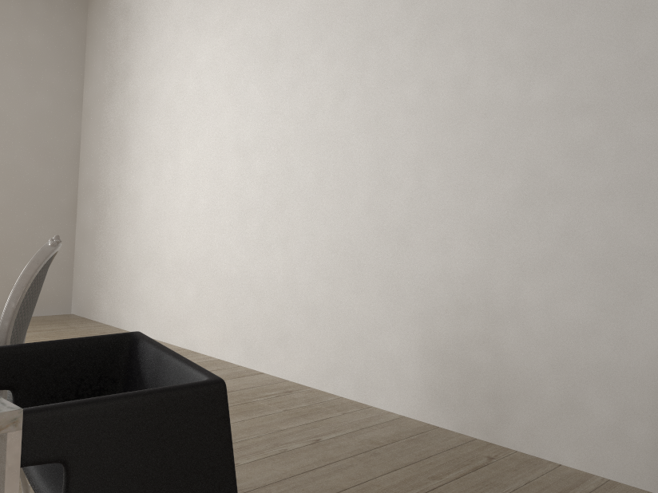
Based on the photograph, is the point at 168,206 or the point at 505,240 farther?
the point at 168,206

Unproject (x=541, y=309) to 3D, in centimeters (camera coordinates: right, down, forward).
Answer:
(88, 26, 295)

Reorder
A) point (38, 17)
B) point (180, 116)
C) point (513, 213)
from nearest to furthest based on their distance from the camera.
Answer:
point (513, 213) < point (180, 116) < point (38, 17)

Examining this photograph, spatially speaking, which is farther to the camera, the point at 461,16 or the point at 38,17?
the point at 38,17

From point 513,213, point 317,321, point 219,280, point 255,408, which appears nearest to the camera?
point 513,213

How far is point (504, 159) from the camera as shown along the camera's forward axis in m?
3.06

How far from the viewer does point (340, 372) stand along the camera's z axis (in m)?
3.66

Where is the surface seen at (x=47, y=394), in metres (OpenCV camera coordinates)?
(-0.72, 0.38, 1.81)

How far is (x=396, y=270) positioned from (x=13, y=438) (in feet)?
7.84

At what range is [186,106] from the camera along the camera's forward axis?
4.53 meters

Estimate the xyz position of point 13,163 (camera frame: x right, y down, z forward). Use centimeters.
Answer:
(-223, -59, 502)

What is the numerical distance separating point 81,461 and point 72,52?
4564 millimetres

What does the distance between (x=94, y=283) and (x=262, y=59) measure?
2.23 meters

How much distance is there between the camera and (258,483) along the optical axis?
2446 millimetres

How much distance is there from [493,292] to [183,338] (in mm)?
2229

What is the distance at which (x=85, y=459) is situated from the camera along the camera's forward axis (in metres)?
1.35

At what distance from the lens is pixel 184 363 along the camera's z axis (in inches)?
64.2

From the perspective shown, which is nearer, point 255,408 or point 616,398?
point 616,398

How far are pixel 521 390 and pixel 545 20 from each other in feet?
5.10

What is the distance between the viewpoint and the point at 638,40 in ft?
8.86

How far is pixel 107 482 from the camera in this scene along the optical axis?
4.51 ft

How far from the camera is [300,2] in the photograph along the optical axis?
3874 millimetres

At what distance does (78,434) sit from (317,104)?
2.72 meters
